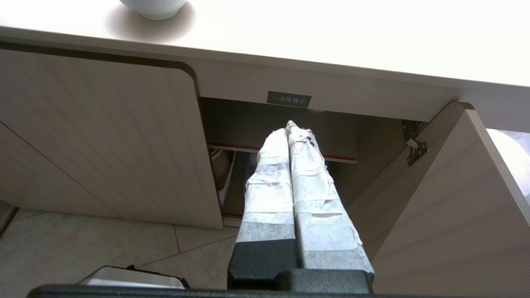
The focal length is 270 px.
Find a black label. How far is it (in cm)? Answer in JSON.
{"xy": [289, 99], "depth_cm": 42.5}
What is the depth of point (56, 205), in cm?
98.6
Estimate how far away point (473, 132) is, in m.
0.366
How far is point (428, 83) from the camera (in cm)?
36.1
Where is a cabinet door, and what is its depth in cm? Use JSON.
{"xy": [447, 206], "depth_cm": 41.4}
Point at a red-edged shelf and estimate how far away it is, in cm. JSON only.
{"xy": [236, 148], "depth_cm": 76.5}
